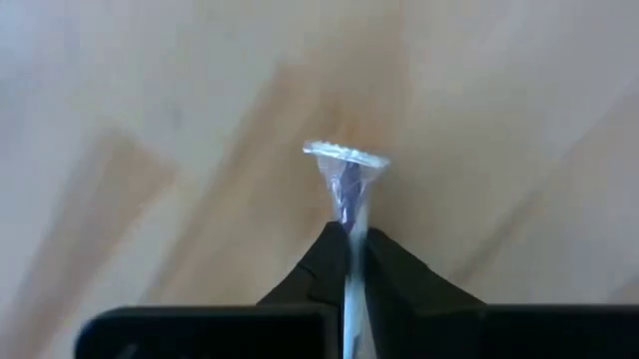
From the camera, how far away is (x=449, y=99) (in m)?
0.092

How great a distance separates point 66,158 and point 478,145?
13.4 cm

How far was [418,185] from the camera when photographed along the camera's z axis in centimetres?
10.1

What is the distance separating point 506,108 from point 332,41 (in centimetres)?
5.3

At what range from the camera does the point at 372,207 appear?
10.4cm

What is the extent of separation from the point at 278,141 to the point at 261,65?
2.3 centimetres

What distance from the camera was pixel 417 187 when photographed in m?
0.101

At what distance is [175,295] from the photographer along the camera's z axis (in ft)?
0.399

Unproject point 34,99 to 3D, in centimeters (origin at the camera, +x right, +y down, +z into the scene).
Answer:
(-9.3, -2.7, 10.3)

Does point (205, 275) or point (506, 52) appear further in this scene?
point (205, 275)

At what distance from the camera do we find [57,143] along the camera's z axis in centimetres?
10.7

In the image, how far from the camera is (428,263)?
0.108m

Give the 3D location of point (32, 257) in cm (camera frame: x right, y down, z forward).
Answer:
(-11.1, 2.9, 12.2)

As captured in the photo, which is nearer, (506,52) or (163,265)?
(506,52)

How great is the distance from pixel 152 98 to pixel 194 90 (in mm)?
14

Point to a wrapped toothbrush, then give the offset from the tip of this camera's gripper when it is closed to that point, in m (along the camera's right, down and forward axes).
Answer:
(346, 189), offset (-0.002, -0.017, -0.009)

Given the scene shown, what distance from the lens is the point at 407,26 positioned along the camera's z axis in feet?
0.288

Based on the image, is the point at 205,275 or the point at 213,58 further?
the point at 205,275
